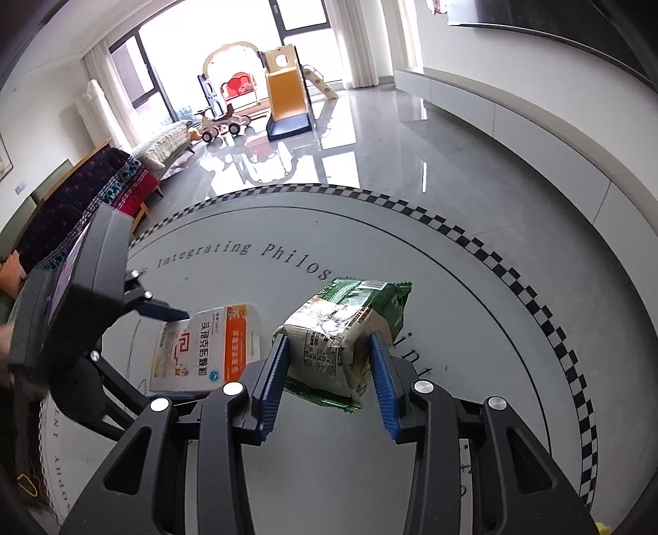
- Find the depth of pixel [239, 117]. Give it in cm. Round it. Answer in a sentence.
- From the viewpoint of this photo, pixel [239, 117] is 207 cm away.
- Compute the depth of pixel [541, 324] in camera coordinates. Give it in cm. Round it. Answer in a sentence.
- The depth of pixel [541, 324] is 16 cm.
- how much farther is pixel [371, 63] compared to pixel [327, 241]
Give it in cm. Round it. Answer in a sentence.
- The range offset of pixel [371, 63] beyond pixel [327, 241] is 193 cm.
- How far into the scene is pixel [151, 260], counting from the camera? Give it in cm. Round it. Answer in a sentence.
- In this image, the depth of pixel [151, 260] is roughly 33 cm.
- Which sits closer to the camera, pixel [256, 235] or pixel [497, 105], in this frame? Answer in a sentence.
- Of pixel [256, 235] and pixel [497, 105], nearest the camera position is pixel [256, 235].
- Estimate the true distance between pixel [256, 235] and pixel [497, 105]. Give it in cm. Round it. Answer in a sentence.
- The distance from pixel [256, 235] to pixel [497, 105] is 112 cm.
